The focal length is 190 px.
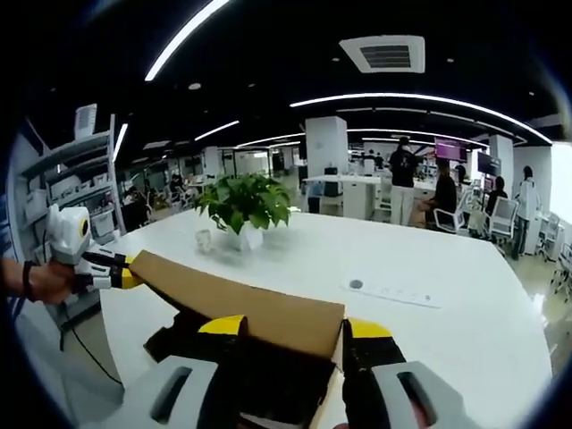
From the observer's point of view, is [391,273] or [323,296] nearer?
[323,296]

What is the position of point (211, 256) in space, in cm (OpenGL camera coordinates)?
(-33.0, -10.2, -70.6)

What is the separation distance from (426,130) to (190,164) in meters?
7.837

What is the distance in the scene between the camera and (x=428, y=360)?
0.739 feet

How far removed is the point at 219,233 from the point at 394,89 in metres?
3.918

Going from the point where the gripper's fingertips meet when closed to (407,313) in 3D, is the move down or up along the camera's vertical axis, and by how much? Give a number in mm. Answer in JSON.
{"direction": "down", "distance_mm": 140}

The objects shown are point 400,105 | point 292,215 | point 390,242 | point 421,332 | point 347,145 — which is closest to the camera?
point 421,332

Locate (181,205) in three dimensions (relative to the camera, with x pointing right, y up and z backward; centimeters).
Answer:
(-316.9, 72.9, -466.7)

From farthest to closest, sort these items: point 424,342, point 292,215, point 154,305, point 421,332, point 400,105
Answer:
point 400,105, point 292,215, point 154,305, point 421,332, point 424,342

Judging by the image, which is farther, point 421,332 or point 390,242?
point 390,242

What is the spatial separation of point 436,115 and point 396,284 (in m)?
5.641

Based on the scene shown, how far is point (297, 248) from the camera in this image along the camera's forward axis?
733mm

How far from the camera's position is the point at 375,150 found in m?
5.425

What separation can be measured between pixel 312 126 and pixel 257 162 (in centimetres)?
207.1

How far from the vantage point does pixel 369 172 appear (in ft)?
15.768

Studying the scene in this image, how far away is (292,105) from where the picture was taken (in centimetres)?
359.4

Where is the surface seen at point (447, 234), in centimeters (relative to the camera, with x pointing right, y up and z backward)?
(79.4, -2.0, -74.2)

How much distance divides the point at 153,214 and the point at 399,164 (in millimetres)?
5780

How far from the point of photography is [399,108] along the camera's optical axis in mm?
3547

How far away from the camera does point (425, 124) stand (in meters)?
4.136

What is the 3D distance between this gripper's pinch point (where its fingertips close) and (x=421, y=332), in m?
0.352

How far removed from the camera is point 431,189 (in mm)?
2258

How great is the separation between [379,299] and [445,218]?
2256 mm

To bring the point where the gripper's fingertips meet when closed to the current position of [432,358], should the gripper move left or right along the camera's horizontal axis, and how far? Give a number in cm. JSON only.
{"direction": "right", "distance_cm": 25.5}

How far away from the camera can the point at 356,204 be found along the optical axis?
3.029 meters

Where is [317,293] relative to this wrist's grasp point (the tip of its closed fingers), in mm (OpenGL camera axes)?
(52, -109, -347)
